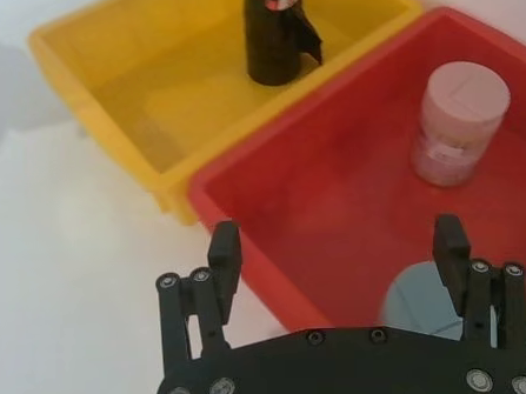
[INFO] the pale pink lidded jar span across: 0.047m.
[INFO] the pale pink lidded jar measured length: 0.088m.
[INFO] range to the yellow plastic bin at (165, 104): 0.376m.
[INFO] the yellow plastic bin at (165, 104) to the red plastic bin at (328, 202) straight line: 0.159m.
